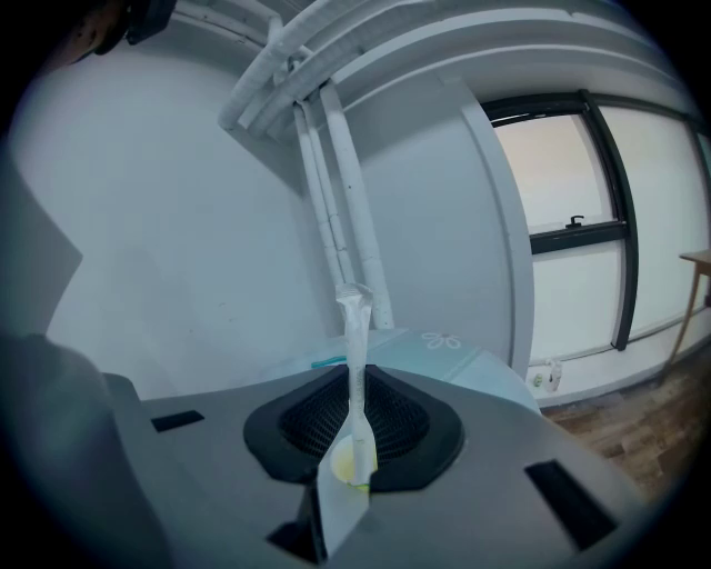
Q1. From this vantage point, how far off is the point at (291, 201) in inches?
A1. 39 inches.

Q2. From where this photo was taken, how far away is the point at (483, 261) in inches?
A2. 24 inches.

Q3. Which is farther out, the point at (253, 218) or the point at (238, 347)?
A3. The point at (253, 218).

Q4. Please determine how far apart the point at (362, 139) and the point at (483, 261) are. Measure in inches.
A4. 34 inches.

